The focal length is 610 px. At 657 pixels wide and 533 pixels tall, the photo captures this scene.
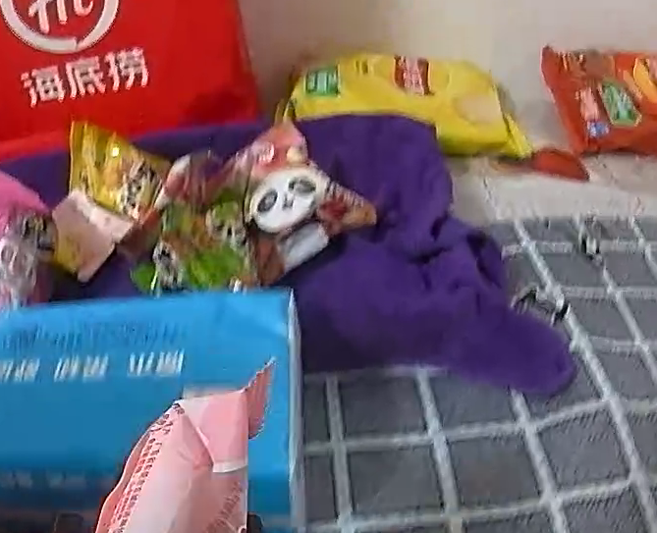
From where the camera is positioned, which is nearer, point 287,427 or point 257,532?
point 257,532

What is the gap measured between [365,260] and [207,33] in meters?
0.190

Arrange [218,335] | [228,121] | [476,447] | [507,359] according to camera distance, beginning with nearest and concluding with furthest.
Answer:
1. [218,335]
2. [476,447]
3. [507,359]
4. [228,121]

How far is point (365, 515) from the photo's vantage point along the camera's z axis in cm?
22.0

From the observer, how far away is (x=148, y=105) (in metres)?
0.413

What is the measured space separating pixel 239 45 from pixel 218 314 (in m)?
0.242

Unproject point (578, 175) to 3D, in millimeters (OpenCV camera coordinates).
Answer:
(197, -76, 439)

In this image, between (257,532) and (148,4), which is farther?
(148,4)

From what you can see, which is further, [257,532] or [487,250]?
[487,250]

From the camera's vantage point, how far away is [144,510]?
0.289ft

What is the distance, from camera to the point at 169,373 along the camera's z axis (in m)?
0.202

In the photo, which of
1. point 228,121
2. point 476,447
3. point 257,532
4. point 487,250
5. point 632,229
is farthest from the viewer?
point 228,121

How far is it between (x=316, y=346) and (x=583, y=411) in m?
0.127

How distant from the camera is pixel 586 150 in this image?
1.514ft

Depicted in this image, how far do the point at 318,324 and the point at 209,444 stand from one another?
0.162 meters

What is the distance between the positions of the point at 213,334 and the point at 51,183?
0.885ft

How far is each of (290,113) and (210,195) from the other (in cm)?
14.7

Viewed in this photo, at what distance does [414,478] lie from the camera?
9.17 inches

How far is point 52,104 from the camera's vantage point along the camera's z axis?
0.406m

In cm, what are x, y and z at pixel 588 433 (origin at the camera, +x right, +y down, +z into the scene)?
(11.8, 6.5, 24.3)

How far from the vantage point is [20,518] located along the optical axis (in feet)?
0.633

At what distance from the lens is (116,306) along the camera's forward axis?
0.760ft

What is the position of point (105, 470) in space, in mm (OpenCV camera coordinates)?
(-71, 65, 177)
